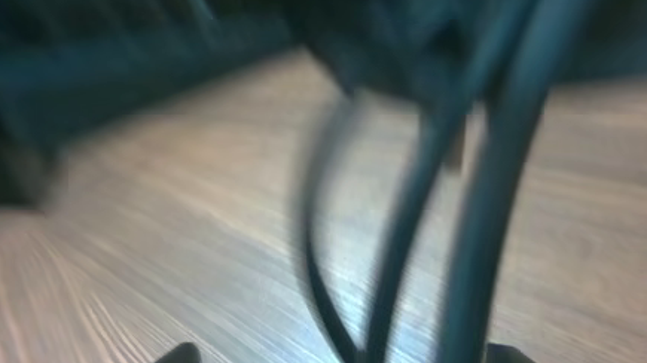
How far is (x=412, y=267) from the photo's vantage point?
12.96 inches

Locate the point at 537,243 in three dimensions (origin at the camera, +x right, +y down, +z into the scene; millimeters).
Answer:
(137, 39, 299)

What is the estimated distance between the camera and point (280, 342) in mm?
333

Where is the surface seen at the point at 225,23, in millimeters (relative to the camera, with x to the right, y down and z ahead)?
(-14, -23, 70)

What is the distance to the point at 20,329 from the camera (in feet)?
1.597

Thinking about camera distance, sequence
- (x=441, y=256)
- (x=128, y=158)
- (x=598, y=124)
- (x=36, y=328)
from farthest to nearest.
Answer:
1. (x=128, y=158)
2. (x=36, y=328)
3. (x=598, y=124)
4. (x=441, y=256)

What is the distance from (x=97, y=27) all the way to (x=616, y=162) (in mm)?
340

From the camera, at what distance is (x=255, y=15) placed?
0.231 feet

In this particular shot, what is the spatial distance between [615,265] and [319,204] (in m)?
0.234

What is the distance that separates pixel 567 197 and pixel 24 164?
1.039 ft

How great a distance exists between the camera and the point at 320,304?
13.48 inches

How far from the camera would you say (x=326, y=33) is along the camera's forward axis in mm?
77

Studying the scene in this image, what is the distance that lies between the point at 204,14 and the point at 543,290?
26.7 centimetres

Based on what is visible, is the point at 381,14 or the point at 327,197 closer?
the point at 381,14

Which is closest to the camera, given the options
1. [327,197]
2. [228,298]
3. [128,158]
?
[228,298]

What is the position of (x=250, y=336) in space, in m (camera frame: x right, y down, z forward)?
(-0.052, 0.113, 0.350)

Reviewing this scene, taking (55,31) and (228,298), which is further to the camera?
(228,298)

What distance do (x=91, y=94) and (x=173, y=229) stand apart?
0.445 meters

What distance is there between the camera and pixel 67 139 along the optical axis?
0.250ft

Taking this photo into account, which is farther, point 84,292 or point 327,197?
point 84,292

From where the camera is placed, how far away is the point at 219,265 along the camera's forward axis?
16.63 inches

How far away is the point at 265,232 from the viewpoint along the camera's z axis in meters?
0.427

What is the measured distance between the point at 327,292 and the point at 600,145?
0.726ft
